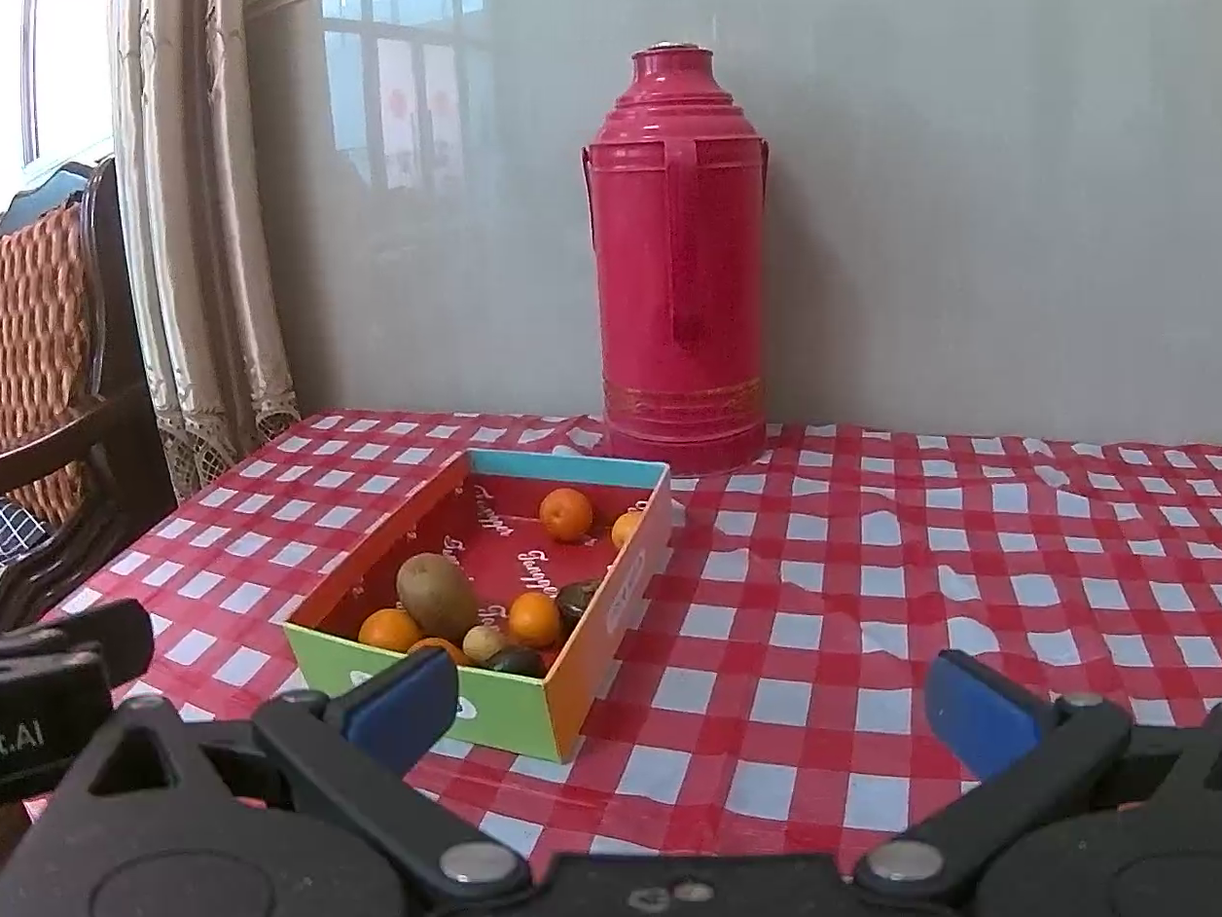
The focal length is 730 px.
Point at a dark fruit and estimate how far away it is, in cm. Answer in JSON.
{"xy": [510, 655], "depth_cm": 36.4}
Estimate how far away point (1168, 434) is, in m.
0.657
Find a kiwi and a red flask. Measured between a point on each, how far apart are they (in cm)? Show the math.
Kiwi: at (434, 589), depth: about 39.6 cm
Red flask: at (677, 163), depth: about 47.5 cm
Offset in the image plane: about 31.8 cm
Depth offset = 47.5 - 39.6 = 7.9 cm
Straight-line distance = sqrt(offset in the image plane^2 + depth offset^2) = sqrt(31.8^2 + 7.9^2) = 32.8 cm
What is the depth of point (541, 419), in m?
0.753
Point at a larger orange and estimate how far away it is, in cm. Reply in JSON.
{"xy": [391, 629], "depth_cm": 38.5}
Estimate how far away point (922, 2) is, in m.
0.538
